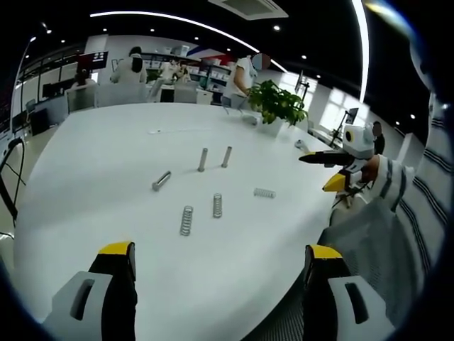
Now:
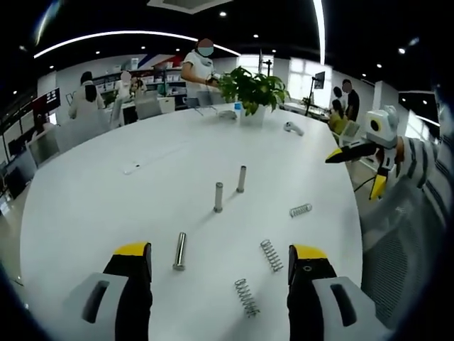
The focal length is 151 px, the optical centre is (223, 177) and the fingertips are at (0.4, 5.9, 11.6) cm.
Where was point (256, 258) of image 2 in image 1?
[208, 203]
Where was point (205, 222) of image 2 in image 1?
[188, 173]
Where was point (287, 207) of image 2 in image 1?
[254, 186]
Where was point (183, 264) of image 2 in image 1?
[160, 187]
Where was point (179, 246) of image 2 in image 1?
[163, 176]
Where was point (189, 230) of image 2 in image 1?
[174, 172]
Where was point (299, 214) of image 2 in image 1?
[261, 196]
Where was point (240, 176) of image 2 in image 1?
[226, 154]
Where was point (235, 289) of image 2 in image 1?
[182, 212]
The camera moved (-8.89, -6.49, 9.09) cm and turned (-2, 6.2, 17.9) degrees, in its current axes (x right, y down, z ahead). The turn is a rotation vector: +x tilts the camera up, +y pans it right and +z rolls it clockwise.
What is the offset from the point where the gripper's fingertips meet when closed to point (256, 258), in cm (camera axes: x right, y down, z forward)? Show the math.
Same point in image 1: (208, 203)
Lens distortion: large, but it mostly cancels out here
Without the rotation = (208, 203) rotated by (2, -6.2, -17.9) degrees = (200, 204)
Parallax in x = 200 - 256 = -56 px
Pixels from centre = 200 - 223 = -23 px
Depth = (focal length * move right - pixels from centre * move ahead) / parallax = (151 * (-8.89) - (-23) * 9.09) / (-56) = (-1342.39 - (-209.07)) / (-56) = -1133.32 / (-56) = 20.2 cm
Right of the camera ≈ 5.0 cm
Down from the camera ≈ 12.3 cm
From the fingertips = (right, down, depth) - fingertips = (5.0, 12.3, 20.2) - (0.4, 5.9, 11.6) = (4.6, 6.4, 8.6) cm
Between the fingers? no
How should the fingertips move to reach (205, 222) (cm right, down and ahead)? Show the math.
Same point in image 1: (188, 173)
Lens distortion: small
Without the rotation = (188, 173) rotated by (2, -6.2, -17.9) degrees = (170, 181)
Parallax in y = 181 - 222 = -41 px
Pixels from centre = 181 - 177 = 4 px
Depth = (focal length * move down - pixels from centre * move ahead) / parallax = (151 * (-6.49) - 4 * 9.09) / (-41) = (-979.99 - 36.36) / (-41) = -1016.35 / (-41) = 24.8 cm
Right of the camera ≈ -3.1 cm
Down from the camera ≈ 7.7 cm
From the fingertips = (right, down, depth) - fingertips = (-3.1, 7.7, 24.8) - (0.4, 5.9, 11.6) = (-3.5, 1.8, 13.2) cm
Between the fingers? no
